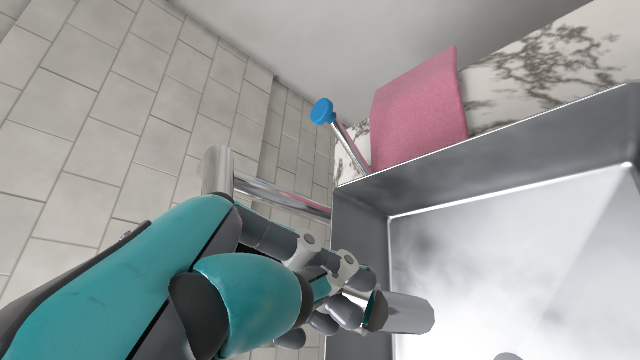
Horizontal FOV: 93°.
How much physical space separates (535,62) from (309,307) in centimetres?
55.2

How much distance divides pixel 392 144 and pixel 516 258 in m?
0.29

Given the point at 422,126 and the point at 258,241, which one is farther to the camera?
the point at 422,126

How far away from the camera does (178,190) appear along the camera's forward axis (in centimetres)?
83.9

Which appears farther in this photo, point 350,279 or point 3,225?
point 3,225

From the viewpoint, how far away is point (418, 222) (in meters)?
0.51

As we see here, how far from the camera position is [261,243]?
0.298ft

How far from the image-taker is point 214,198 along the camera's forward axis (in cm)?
8.2

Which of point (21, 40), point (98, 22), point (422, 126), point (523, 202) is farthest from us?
point (98, 22)

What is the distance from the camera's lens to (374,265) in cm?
50.9

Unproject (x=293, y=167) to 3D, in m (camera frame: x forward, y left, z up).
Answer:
(1.197, 0.105, 0.049)

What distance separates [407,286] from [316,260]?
442 mm

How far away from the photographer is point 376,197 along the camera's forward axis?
0.51 meters

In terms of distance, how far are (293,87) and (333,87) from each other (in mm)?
173

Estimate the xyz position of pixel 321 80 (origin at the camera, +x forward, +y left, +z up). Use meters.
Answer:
(1.257, -0.006, 0.413)

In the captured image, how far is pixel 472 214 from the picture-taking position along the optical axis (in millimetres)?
452

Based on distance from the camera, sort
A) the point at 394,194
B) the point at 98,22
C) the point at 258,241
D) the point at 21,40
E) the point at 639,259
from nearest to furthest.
the point at 258,241 → the point at 639,259 → the point at 394,194 → the point at 21,40 → the point at 98,22

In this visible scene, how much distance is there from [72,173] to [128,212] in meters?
0.14

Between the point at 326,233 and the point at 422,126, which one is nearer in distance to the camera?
the point at 422,126

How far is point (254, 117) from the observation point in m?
1.10

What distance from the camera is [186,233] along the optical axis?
0.06 m

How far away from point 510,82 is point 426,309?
42.3cm

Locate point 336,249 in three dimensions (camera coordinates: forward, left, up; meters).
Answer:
(0.475, -0.026, -0.109)
